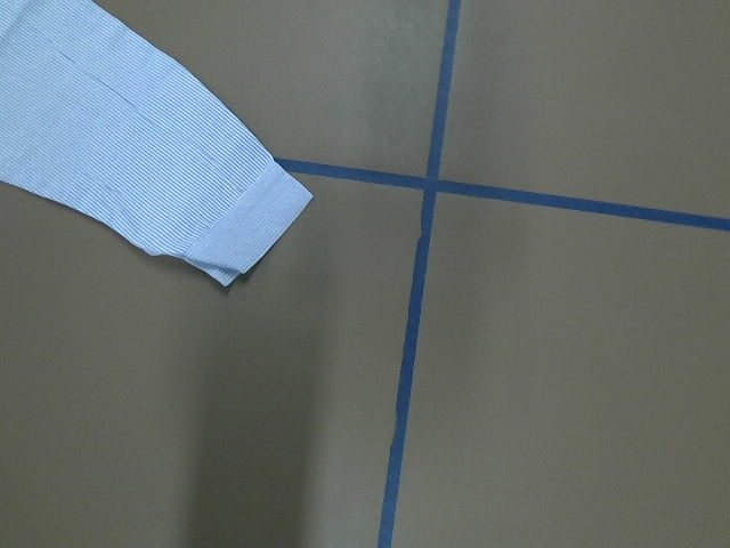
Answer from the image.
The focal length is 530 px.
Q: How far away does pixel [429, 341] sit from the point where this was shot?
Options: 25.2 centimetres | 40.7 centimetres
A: 40.7 centimetres
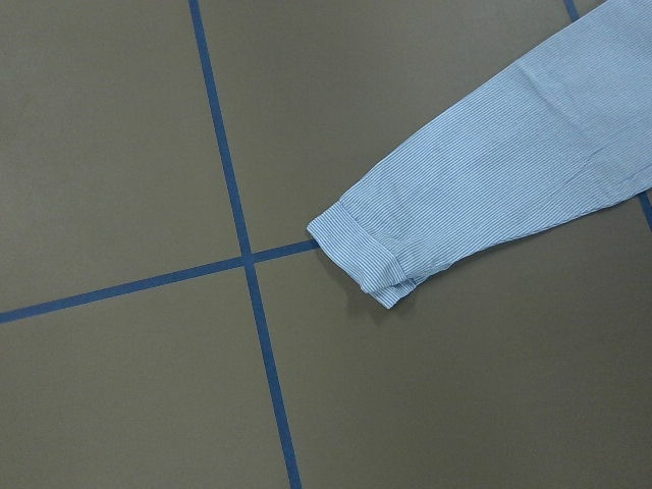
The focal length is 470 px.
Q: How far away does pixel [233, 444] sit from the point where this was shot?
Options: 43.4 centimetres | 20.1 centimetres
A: 43.4 centimetres
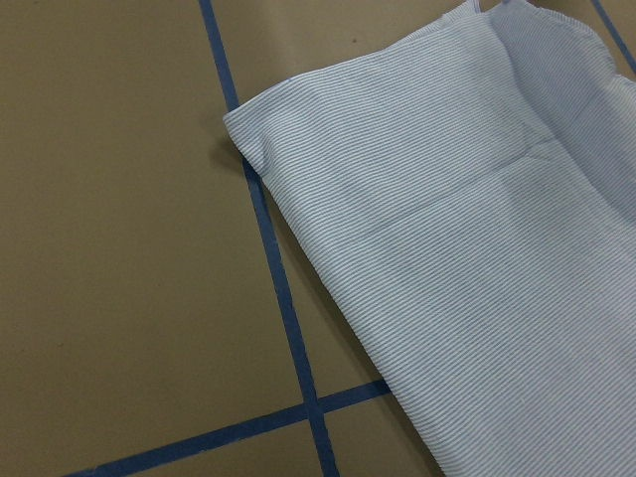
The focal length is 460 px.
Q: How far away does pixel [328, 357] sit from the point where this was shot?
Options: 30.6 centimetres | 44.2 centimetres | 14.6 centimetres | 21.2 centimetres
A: 30.6 centimetres
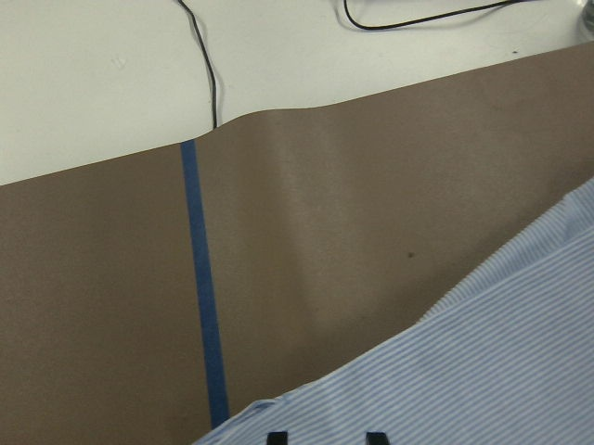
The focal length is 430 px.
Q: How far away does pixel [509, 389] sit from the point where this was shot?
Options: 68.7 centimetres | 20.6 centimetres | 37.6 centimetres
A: 20.6 centimetres
